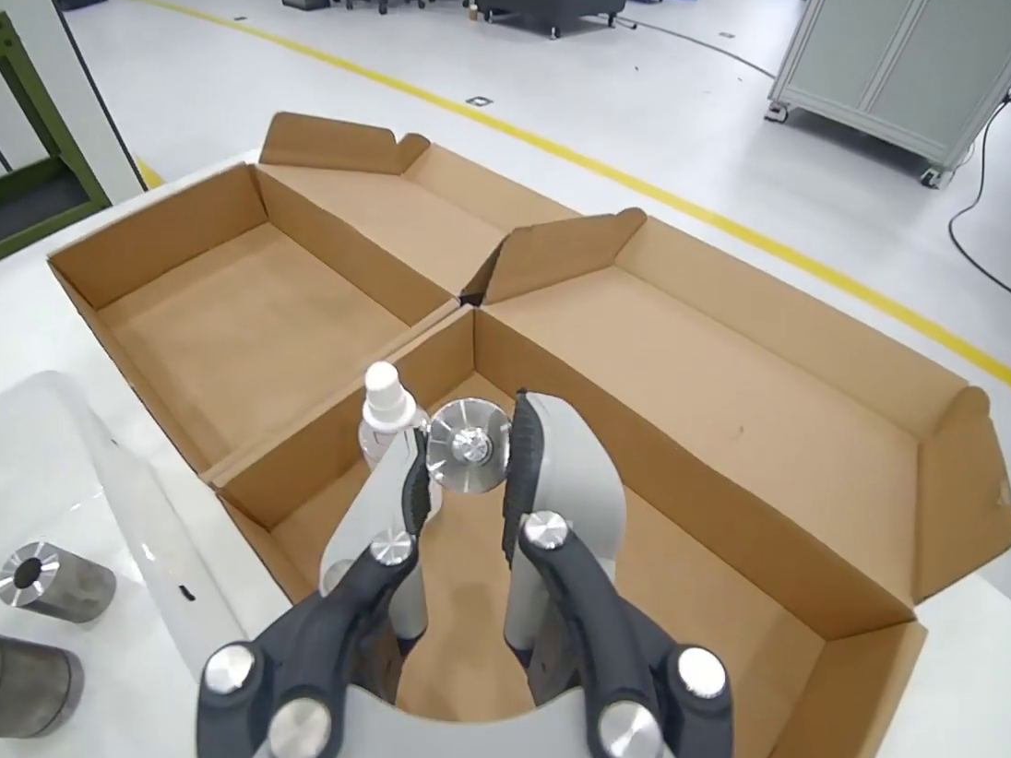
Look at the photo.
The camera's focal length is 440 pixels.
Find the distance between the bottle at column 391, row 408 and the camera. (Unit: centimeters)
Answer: That's 20.3 centimeters.
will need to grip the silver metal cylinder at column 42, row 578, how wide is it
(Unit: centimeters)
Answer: I'd say 3.9 centimeters.
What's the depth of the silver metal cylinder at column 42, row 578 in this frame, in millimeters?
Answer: Maybe 237 millimeters.
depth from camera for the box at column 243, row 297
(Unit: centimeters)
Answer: Its depth is about 42.7 centimeters.
